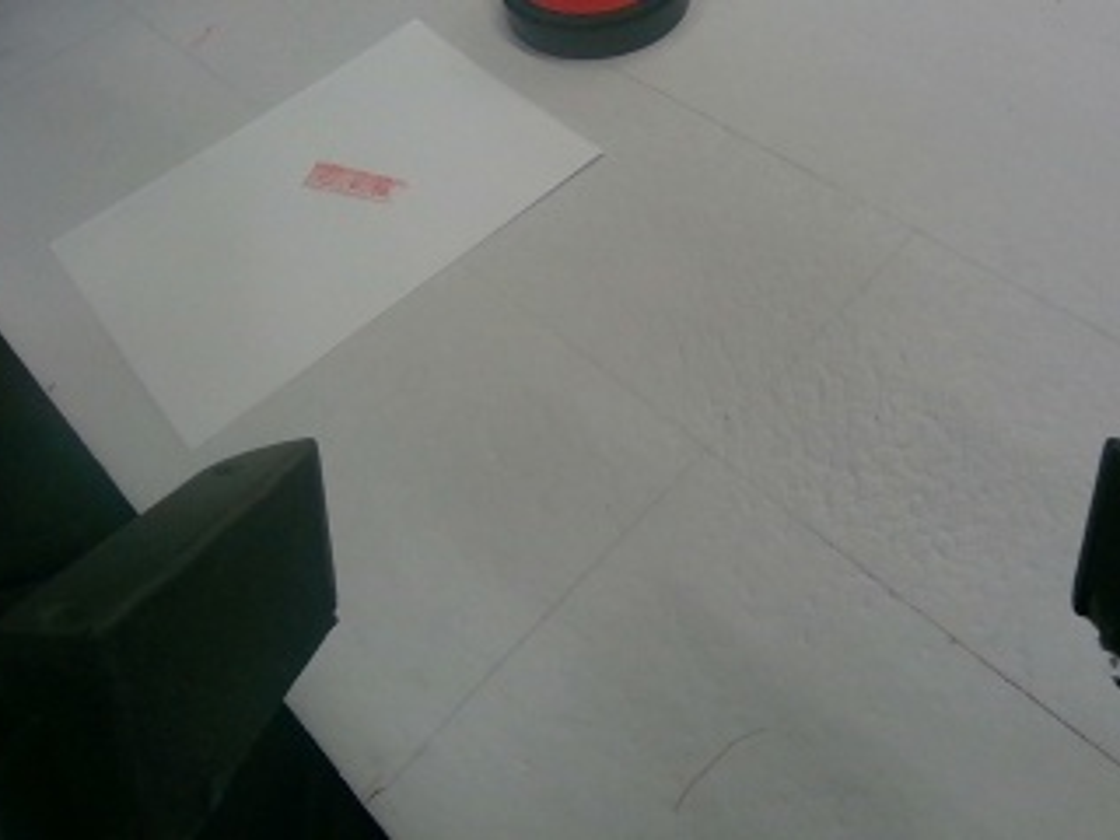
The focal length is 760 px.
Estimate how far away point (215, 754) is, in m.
0.07
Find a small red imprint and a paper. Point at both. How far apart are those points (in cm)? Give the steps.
Small red imprint: at (337, 180), depth ≈ 24.6 cm
Paper: at (239, 264), depth ≈ 23.2 cm
Offset in the image plane ≈ 3.9 cm
Depth offset = 24.6 − 23.2 = 1.4 cm
Straight-line distance = √(offset in the image plane² + depth offset²) = √(3.9² + 1.4²) = 4.1 cm
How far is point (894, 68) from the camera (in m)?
0.25
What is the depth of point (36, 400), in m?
0.21
